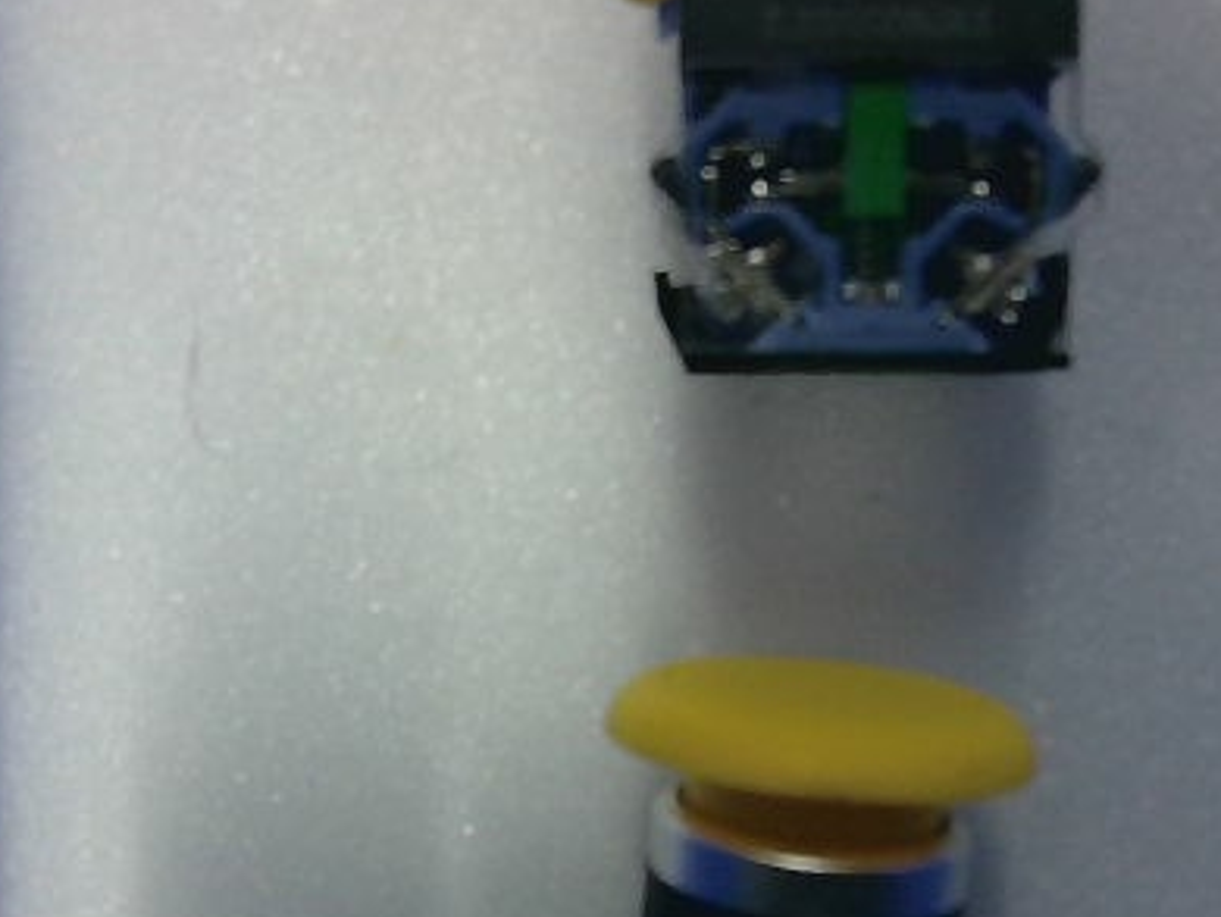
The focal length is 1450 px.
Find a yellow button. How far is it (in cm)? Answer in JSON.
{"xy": [824, 730], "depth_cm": 12.8}
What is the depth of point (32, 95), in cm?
14.7
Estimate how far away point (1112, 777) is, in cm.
15.1
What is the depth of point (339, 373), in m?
0.149
